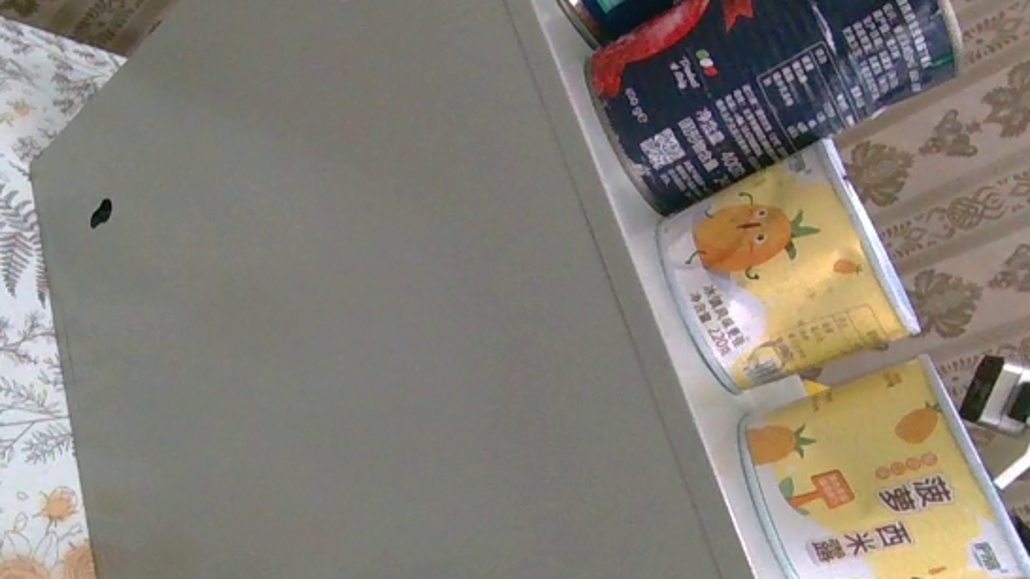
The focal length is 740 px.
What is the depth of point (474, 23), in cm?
27.8
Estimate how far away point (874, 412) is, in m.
0.236
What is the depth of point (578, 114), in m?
0.254
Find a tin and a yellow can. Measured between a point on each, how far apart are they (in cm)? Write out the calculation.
Tin: pixel (830, 25), depth ≈ 23.2 cm
Yellow can: pixel (780, 274), depth ≈ 24.1 cm
Offset across the image ≈ 8.0 cm
Depth offset = 24.1 - 23.2 = 0.9 cm
Distance = √(offset across the image² + depth offset²) = √(8.0² + 0.9²) = 8.1 cm
